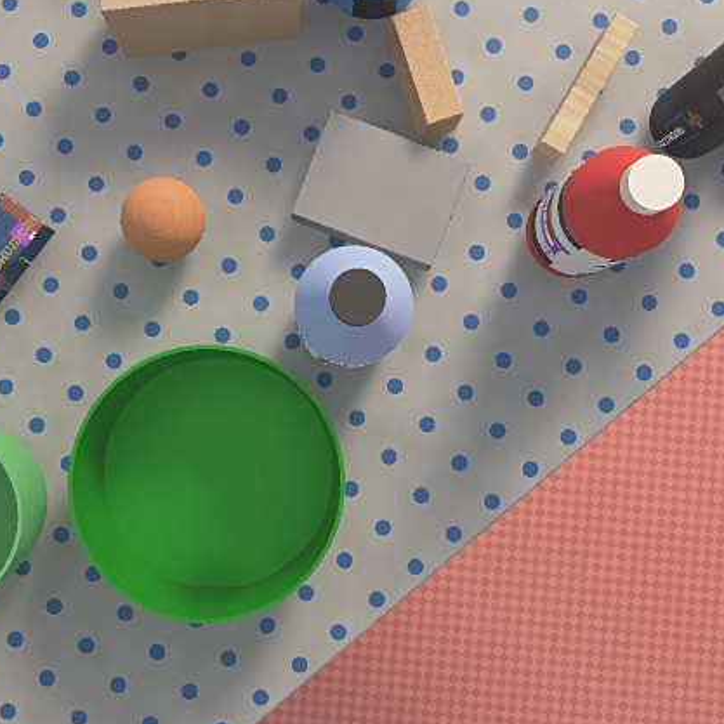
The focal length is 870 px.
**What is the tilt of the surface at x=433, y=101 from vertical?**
about 89 deg

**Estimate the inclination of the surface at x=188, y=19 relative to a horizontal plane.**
about 90 deg

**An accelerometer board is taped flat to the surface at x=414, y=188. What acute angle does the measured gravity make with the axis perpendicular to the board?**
about 0 deg

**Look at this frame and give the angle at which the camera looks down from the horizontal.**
about 86 deg

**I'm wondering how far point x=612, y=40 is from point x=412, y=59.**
about 0.138 m

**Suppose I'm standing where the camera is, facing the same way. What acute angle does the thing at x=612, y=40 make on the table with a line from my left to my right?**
about 59 deg

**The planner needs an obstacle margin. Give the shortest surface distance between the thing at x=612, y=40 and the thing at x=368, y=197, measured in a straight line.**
about 0.048 m

